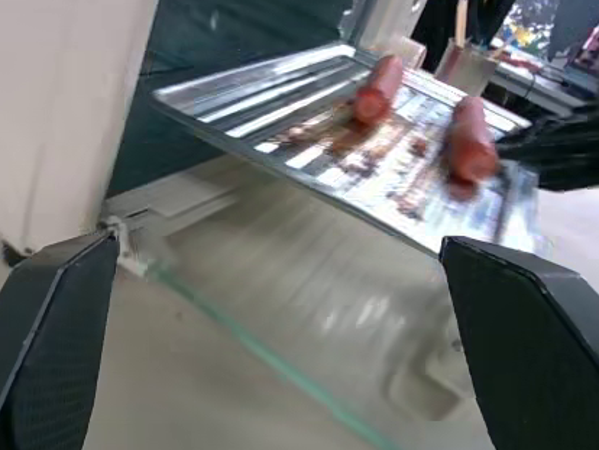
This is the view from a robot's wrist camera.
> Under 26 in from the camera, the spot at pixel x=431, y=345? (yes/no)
yes
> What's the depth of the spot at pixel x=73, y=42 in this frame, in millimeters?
The spot at pixel x=73, y=42 appears at a camera distance of 159 mm.
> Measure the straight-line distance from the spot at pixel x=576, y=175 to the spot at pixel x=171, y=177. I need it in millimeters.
Going straight from the spot at pixel x=576, y=175 to the spot at pixel x=171, y=177 covers 204 mm.
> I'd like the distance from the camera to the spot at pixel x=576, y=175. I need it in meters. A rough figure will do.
In this image, the depth of the spot at pixel x=576, y=175 is roughly 0.30 m.
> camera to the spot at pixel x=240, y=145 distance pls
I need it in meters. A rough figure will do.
In this image, the depth of the spot at pixel x=240, y=145 is roughly 0.20 m.
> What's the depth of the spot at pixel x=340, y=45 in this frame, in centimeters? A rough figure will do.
The camera sees the spot at pixel x=340, y=45 at a depth of 43 cm.
